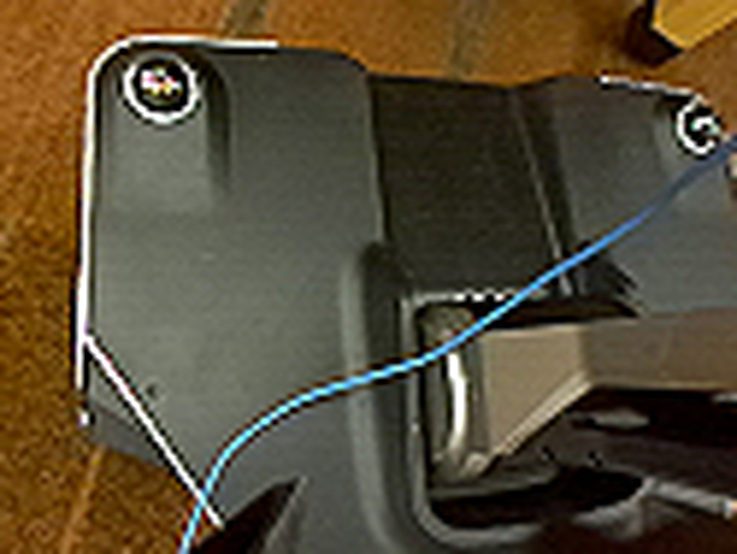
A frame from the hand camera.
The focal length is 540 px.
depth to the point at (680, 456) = 0.267 metres.
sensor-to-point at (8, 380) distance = 0.620 metres.
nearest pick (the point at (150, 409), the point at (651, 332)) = The point at (651, 332).
